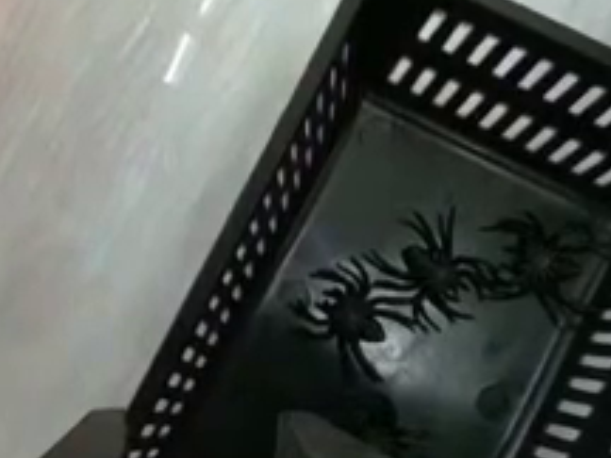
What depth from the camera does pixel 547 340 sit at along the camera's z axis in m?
0.269

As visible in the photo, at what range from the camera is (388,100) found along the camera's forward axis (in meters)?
0.270

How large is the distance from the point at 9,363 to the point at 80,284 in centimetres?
3.1

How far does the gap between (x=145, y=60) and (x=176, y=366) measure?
0.102 m

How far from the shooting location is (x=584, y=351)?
262mm

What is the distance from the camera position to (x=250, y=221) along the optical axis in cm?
21.6

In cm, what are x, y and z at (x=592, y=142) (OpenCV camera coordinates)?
(7.1, -2.1, 25.4)

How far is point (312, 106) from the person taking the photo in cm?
22.3

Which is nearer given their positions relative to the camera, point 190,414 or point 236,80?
point 190,414

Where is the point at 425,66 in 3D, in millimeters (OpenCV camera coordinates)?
(30, -42, 254)

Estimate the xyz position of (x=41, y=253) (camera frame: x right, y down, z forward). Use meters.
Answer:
(-0.076, 0.007, 0.257)

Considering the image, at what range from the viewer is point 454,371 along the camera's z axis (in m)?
0.265

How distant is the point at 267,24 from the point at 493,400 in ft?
0.408

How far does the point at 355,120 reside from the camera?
26.9cm

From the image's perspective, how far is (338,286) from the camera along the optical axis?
0.864 feet

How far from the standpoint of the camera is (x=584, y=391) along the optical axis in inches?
9.95

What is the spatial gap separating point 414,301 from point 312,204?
0.039 meters

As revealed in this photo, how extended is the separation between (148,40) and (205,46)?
0.017m

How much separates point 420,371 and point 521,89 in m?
0.079
